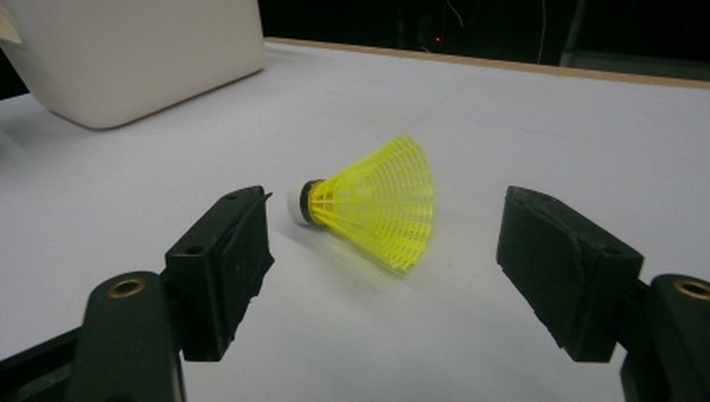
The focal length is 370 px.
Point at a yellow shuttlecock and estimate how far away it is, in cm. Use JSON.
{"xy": [370, 203], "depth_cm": 19.0}
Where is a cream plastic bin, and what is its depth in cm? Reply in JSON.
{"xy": [111, 57], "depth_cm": 33.0}
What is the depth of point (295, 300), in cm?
17.4
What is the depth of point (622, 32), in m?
1.246
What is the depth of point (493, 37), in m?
1.497
